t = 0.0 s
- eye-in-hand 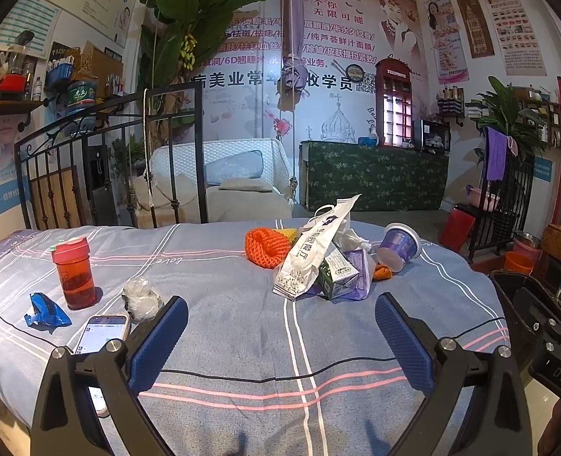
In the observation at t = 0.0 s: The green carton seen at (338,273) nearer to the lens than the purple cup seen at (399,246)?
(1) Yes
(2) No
1
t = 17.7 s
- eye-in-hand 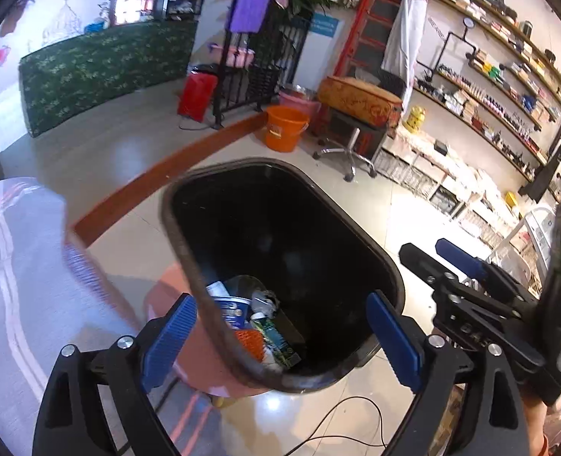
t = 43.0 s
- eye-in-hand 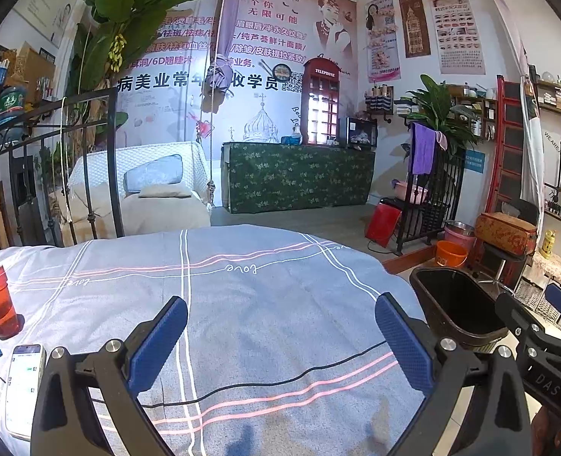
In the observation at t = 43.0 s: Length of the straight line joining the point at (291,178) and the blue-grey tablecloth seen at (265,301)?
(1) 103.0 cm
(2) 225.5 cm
2
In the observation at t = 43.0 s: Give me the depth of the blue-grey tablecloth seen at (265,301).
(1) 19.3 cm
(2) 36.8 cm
2
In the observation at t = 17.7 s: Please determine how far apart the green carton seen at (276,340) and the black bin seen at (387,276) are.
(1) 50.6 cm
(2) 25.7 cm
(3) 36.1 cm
2
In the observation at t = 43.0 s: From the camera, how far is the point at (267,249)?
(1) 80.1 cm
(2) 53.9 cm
2
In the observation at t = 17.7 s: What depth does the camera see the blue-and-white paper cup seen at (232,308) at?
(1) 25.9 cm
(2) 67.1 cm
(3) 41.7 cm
3
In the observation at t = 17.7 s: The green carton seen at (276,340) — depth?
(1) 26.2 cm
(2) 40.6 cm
2
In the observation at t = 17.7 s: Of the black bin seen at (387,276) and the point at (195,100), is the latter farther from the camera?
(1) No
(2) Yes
2
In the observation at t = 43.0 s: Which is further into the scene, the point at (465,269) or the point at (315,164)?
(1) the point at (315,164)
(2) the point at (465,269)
1
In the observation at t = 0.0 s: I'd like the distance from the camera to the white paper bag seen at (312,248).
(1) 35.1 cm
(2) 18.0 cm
1
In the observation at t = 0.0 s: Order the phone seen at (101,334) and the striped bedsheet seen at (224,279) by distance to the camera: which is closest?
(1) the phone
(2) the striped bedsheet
1
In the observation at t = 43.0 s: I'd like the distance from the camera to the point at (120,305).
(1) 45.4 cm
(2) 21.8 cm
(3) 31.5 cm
3
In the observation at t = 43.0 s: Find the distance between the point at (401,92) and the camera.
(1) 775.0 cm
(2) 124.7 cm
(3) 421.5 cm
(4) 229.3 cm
4
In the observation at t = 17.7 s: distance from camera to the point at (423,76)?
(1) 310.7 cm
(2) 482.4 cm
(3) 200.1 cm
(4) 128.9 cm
4
